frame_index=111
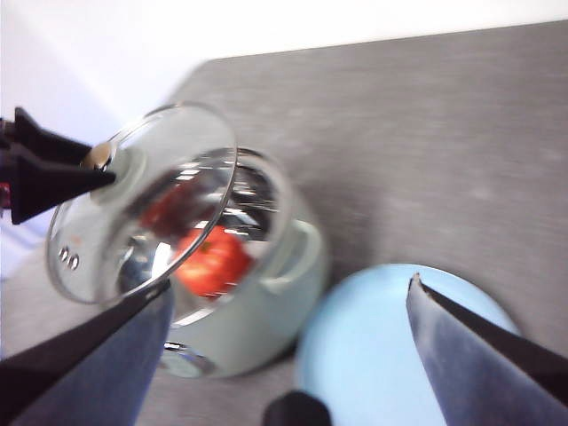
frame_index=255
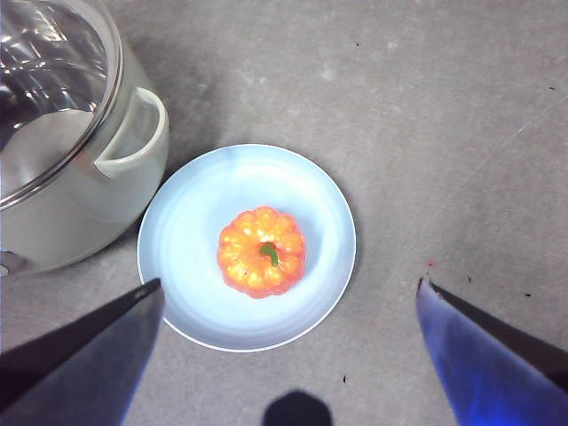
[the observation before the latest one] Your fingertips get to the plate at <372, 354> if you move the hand 0.08 meters to the right, 0.20 meters down and 0.21 meters forward.
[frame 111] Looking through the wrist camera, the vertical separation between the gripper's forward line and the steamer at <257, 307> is 0.14 meters down.
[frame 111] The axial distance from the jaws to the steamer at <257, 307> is 0.20 meters.
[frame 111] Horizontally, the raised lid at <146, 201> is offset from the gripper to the left.
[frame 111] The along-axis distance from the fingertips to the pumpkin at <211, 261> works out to 0.27 meters.
